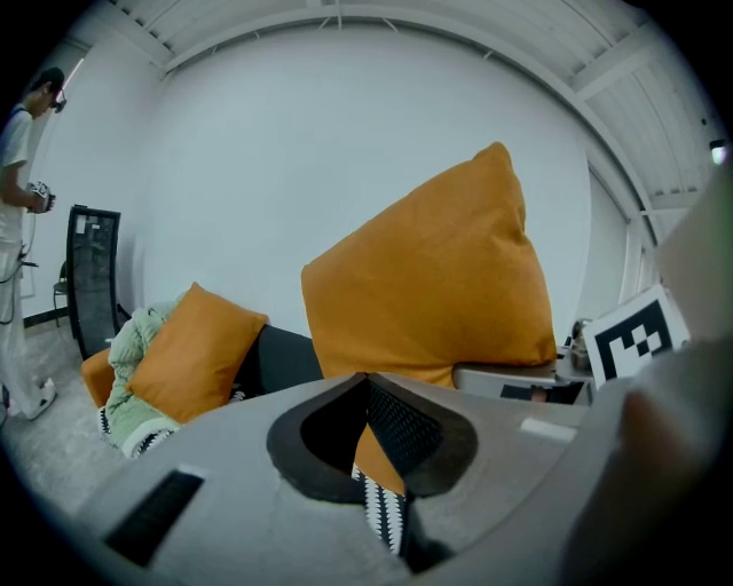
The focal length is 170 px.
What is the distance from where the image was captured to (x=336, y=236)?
2.188ft

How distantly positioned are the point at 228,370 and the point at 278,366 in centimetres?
21.4

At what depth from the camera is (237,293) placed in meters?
0.711

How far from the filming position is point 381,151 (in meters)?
0.607

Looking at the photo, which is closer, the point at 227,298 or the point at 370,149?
the point at 370,149

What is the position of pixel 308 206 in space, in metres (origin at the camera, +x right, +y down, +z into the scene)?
(-0.240, -0.342, 0.649)

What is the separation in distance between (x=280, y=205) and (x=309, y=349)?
0.624 m

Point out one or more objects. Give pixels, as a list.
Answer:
- held pillow (436,275)

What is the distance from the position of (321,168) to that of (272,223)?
1.025 ft

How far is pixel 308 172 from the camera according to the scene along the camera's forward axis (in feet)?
2.051

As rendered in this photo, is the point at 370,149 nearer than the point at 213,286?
Yes

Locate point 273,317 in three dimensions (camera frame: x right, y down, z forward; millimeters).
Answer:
(-428, 127, 726)

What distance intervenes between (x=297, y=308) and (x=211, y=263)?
52.7 cm

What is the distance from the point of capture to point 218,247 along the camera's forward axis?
2.230ft

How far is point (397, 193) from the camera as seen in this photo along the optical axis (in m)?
0.636

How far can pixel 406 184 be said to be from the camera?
629mm

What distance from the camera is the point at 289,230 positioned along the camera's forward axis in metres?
0.666
